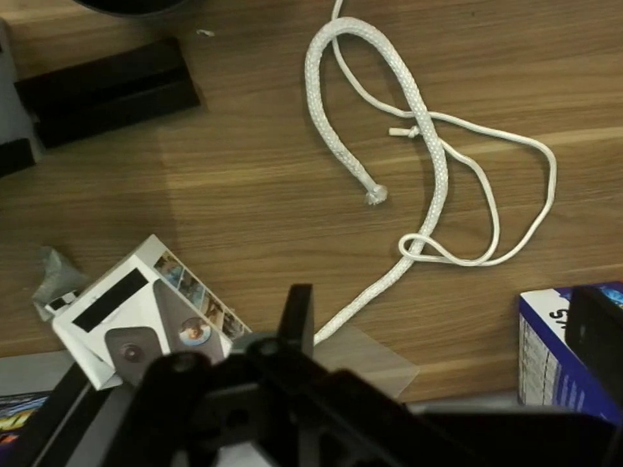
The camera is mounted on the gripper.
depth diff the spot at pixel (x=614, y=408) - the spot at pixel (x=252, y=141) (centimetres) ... -11.9
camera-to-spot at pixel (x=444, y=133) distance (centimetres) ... 49.1
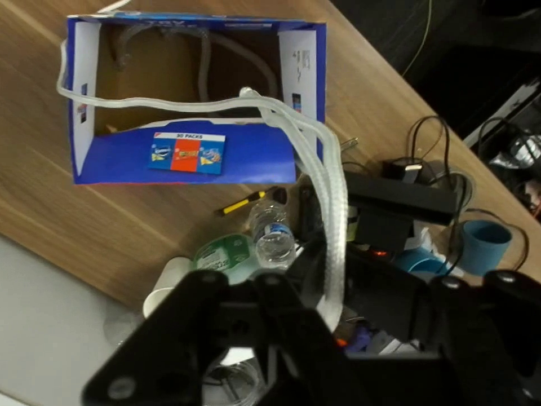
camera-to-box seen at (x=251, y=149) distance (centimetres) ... 45.7
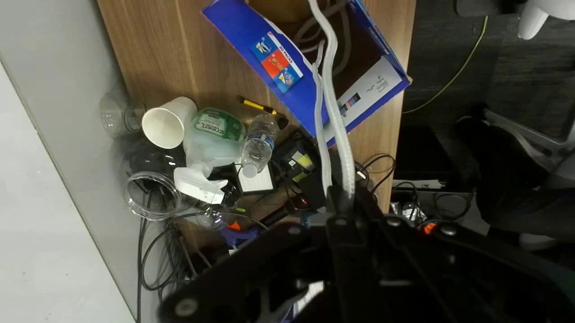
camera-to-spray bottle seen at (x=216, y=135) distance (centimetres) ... 66.0
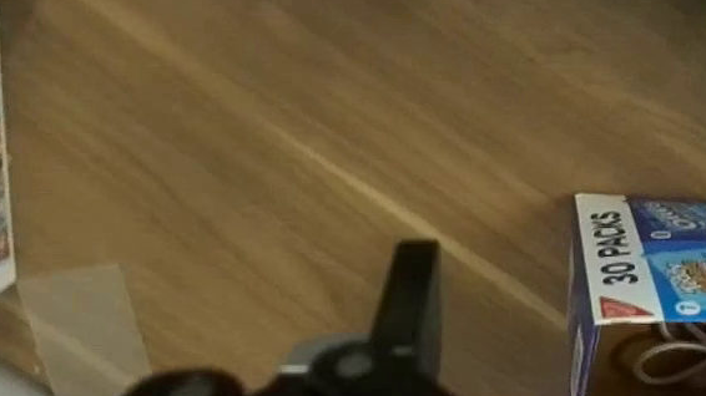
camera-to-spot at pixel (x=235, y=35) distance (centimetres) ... 75.1
